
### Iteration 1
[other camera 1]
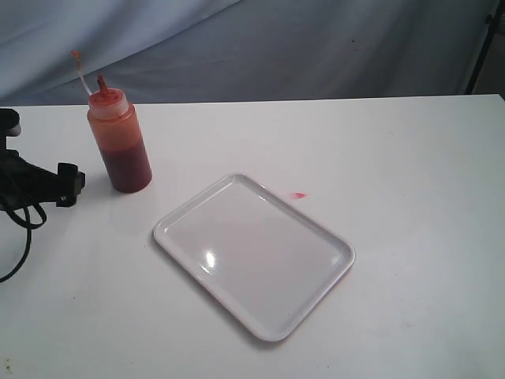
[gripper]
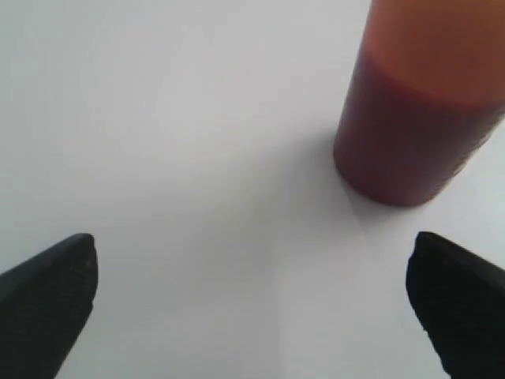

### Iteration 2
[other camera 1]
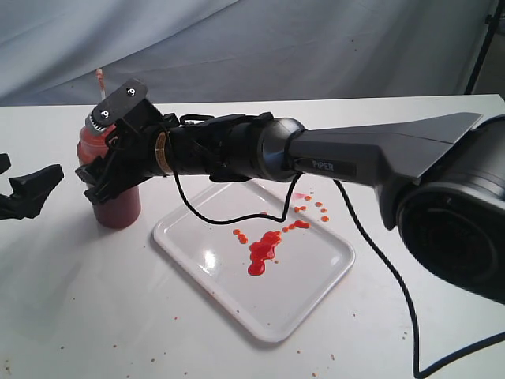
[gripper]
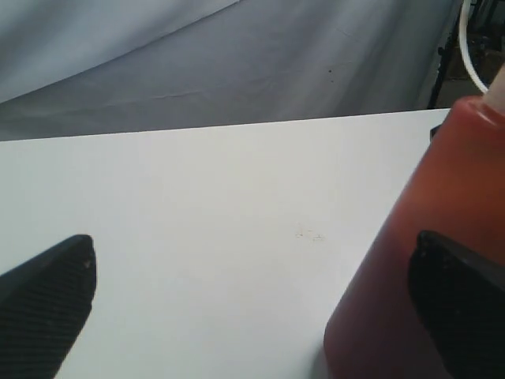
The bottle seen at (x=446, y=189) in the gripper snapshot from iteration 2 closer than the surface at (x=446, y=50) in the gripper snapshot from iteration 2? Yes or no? yes
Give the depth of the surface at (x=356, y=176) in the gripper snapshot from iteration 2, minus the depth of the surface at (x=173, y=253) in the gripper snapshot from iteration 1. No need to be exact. 22 centimeters
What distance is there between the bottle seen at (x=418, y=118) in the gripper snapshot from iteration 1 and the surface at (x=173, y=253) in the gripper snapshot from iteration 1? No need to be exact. 14 centimeters
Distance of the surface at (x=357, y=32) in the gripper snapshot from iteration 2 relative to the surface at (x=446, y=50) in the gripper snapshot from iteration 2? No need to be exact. 39 centimeters
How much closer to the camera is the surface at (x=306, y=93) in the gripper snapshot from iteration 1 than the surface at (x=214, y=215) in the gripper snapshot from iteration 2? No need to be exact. 6 centimeters
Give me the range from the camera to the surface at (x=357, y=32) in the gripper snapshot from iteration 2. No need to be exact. 116 centimeters
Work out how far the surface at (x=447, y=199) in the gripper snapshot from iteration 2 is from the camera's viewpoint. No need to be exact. 13 centimeters
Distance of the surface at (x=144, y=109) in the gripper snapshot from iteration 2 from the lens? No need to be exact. 97 centimeters
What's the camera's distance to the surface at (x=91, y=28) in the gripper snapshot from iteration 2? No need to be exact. 83 centimeters
